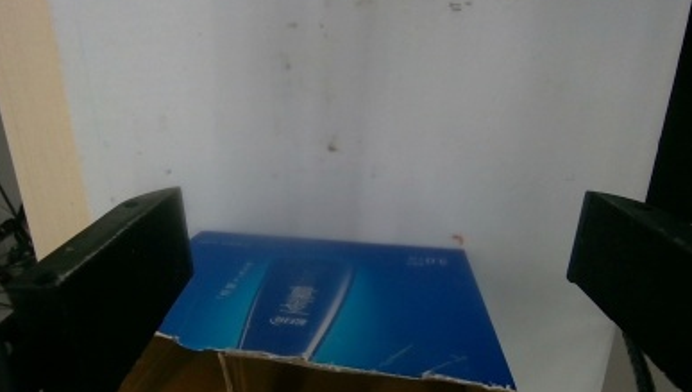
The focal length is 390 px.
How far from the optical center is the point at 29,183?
1.317 ft

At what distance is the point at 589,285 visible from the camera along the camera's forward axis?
0.09 metres

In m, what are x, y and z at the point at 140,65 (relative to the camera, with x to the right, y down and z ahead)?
(-0.179, -0.113, 0.330)

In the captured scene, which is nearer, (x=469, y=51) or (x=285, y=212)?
(x=469, y=51)

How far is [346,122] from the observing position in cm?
32.4

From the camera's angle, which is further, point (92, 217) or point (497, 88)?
point (92, 217)

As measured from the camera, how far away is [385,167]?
0.33 meters

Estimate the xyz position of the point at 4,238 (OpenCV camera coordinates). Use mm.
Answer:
(-1127, 141, 1255)

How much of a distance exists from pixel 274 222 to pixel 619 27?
31.4 centimetres

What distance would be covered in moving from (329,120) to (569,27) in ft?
0.63

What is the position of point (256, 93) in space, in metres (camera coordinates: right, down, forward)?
(-0.076, -0.086, 0.326)

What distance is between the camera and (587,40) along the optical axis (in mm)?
286

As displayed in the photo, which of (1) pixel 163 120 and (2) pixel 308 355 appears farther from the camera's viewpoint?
(1) pixel 163 120

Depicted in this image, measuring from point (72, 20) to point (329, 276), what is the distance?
310mm

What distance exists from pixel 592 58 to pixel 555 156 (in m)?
0.08

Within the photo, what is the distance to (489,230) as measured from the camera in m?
0.34

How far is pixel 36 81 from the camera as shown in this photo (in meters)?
0.36

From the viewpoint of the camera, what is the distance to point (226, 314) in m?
0.24

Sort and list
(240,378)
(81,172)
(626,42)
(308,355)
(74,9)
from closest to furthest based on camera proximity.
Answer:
(308,355), (240,378), (626,42), (74,9), (81,172)

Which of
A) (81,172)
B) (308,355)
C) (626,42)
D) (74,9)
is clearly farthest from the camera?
(81,172)

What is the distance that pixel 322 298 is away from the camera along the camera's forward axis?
261 mm

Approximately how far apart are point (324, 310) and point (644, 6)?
309 millimetres

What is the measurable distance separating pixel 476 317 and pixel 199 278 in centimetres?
19.2
